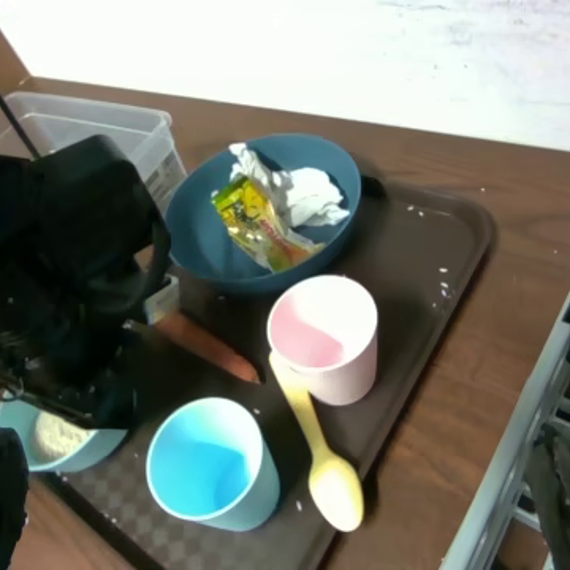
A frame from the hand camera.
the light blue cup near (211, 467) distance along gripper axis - 8.2in
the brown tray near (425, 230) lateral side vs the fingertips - right
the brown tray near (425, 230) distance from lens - 19.1in
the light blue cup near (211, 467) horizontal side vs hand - left
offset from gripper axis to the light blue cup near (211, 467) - 1.6in to the left and 7.9in down
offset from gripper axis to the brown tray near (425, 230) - 5.8in to the right and 3.4in down
